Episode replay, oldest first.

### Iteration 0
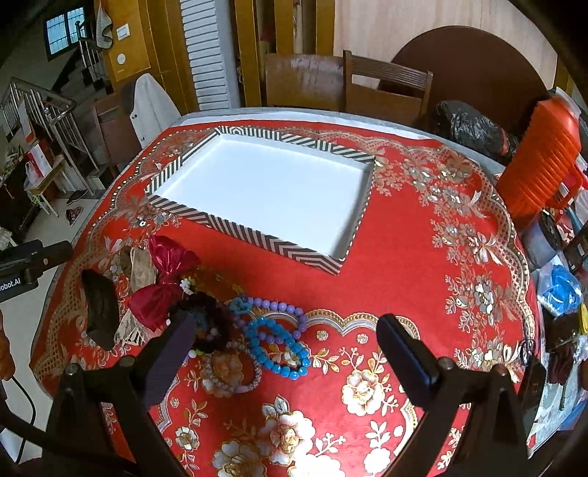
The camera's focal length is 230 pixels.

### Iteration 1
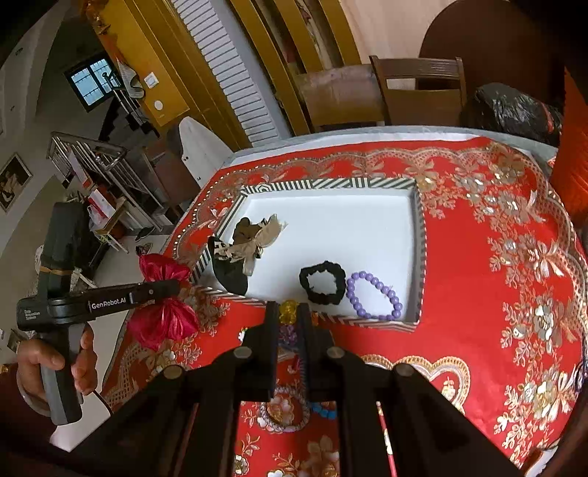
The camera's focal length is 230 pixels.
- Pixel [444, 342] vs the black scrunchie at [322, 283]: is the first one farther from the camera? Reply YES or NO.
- NO
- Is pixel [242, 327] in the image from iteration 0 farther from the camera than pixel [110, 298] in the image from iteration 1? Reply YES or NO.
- YES
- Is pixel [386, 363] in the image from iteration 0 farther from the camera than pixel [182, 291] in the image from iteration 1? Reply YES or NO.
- NO
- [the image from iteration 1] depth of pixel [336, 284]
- 27.6 cm
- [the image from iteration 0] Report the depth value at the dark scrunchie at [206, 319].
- 21.6 cm
